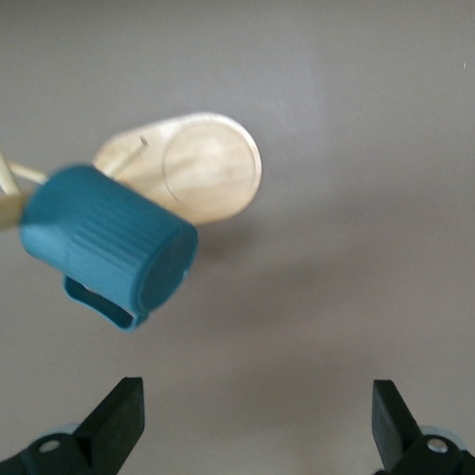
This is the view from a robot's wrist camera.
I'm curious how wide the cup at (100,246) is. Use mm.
about 117 millimeters
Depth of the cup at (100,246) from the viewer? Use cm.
about 25.0 centimeters
